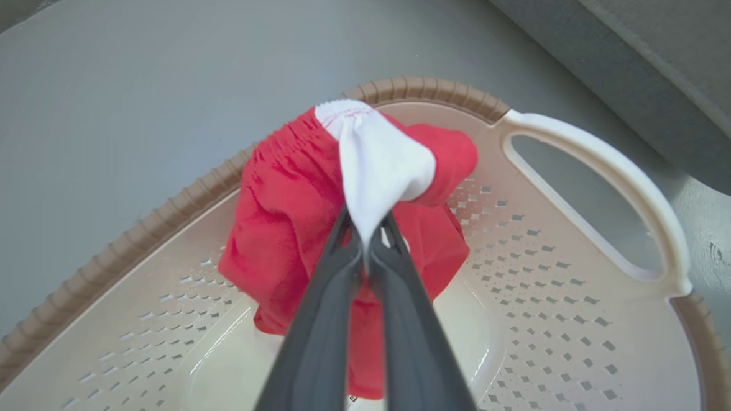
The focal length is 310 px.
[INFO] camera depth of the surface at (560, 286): 0.195 m.
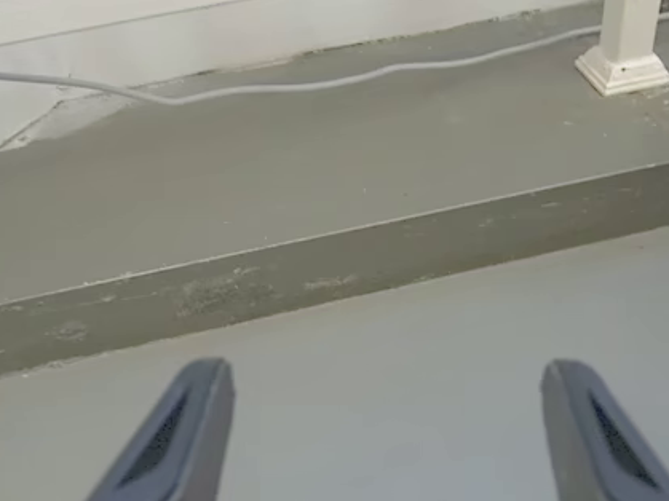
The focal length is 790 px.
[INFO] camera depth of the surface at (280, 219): 0.675 m.
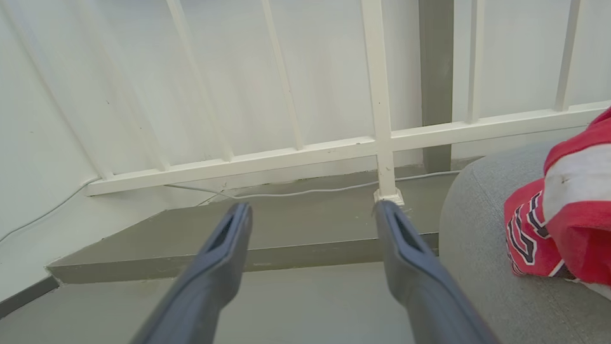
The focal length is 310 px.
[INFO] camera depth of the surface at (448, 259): 0.467 m.
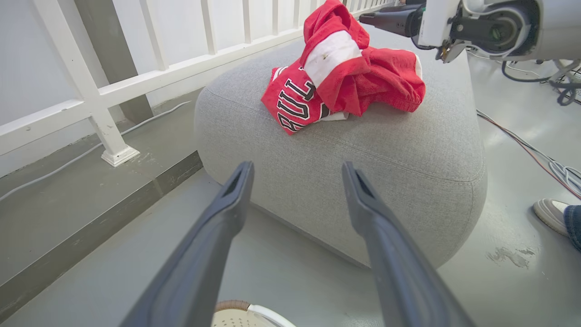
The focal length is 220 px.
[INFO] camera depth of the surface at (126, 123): 0.762 m.
